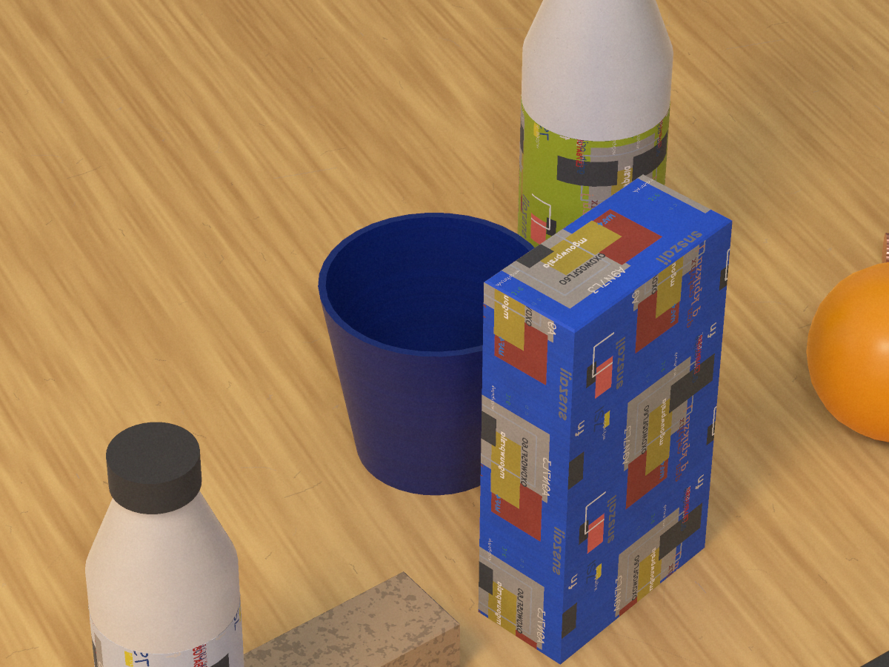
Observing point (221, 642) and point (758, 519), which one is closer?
point (221, 642)

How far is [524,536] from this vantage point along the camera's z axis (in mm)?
1050

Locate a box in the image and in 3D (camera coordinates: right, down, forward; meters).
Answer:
(599,413), at (0.054, 0.028, 1.011)

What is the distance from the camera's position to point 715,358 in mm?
1059

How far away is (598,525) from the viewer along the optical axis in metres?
1.047

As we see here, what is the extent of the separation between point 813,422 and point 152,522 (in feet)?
1.175

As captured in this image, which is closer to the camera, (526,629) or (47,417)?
(526,629)

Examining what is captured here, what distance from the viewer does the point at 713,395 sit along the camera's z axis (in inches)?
42.17

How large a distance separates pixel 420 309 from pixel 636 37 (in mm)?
145

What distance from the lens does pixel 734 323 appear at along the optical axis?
123.2 cm

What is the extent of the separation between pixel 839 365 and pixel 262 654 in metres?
0.264

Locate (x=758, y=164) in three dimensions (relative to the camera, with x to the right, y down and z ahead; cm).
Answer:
(14.4, -7.8, 132.3)

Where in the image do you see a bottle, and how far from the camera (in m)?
(161, 560), 0.926 m

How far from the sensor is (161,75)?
54.18 inches

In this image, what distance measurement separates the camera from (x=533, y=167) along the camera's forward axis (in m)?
1.162

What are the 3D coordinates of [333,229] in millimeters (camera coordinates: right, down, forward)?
(-50, -46, 1282)

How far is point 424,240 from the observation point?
1156 mm

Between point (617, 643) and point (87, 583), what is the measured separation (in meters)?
0.231

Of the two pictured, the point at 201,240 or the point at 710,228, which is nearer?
the point at 710,228
